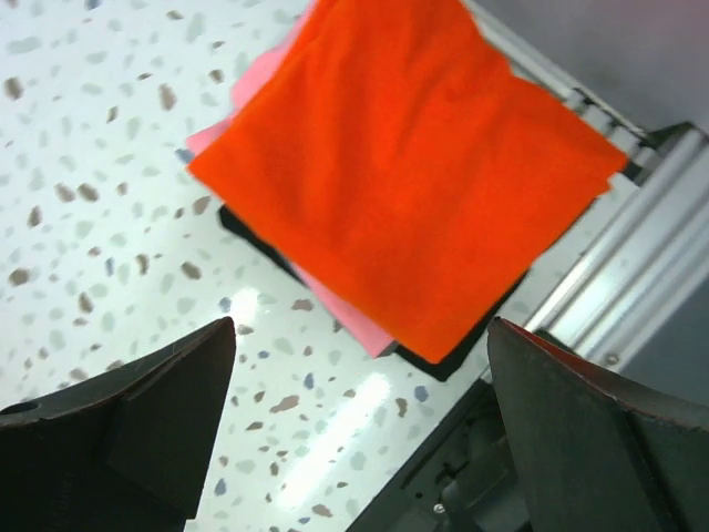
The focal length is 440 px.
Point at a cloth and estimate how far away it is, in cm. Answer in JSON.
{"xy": [412, 172], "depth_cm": 28.7}
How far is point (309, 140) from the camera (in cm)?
28.1
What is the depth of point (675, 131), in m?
0.35
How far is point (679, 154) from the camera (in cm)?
34.8
